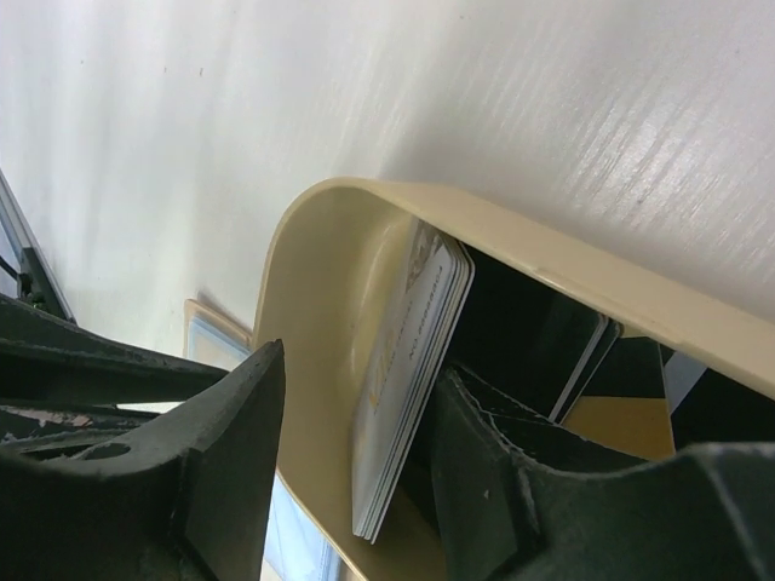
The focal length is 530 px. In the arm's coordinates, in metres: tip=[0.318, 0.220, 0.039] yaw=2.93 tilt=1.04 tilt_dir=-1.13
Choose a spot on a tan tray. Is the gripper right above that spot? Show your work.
Tan tray: pixel (336, 247)
Spot straight below the gripper: (378, 344)
Gap right in the image ≈ -0.016 m
Gap up in the image ≈ 0.029 m
Image right, in the arm's axes = (cos(yaw), sin(yaw)) = (cos(2.93), sin(2.93)) = (-0.978, 0.210)
Image up, in the arm's axes = (-sin(yaw), cos(yaw)) = (-0.210, -0.978)
Move = gap right * image right + gap up * image up = -0.016 * (-0.978, 0.210) + 0.029 * (-0.210, -0.978) = (0.010, -0.032) m
Target = tip + move = (0.318, 0.220) + (0.010, -0.032) = (0.328, 0.188) m
Length of the move = sqrt(0.010^2 + (-0.032)^2) = 0.034 m
Lined up (within 0.02 m)? 0.034 >= 0.02, so no
